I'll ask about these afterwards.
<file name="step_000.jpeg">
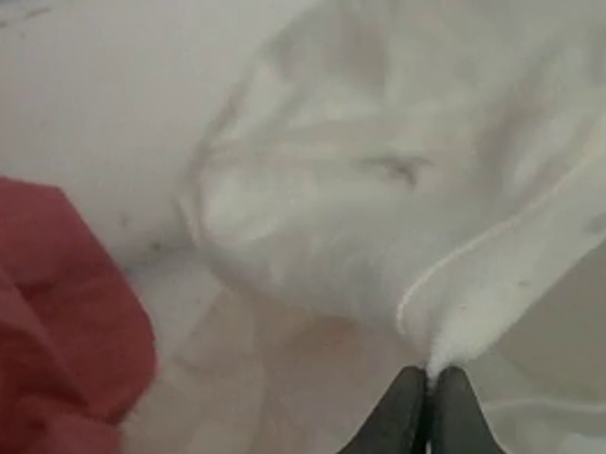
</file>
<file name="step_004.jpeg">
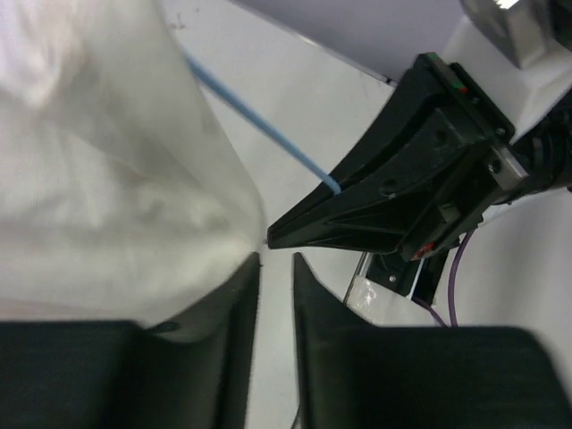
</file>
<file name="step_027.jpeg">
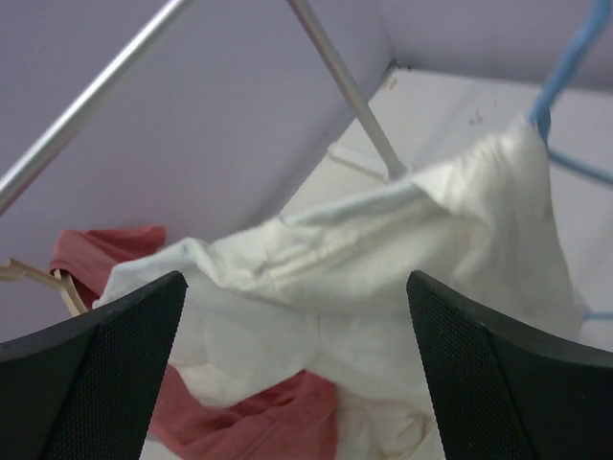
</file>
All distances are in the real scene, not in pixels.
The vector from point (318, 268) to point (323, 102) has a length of 71.9 centimeters.
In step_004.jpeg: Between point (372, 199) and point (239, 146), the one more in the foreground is point (372, 199).
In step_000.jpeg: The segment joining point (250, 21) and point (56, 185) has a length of 18.3 centimeters.
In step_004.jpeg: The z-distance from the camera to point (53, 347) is 3.3 centimeters.
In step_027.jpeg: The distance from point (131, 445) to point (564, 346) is 11.1 centimeters.
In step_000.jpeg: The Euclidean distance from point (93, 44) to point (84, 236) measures 14.9 centimeters.
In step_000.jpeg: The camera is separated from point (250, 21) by 68.0 centimeters.
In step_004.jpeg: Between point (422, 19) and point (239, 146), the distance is 35.9 centimeters.
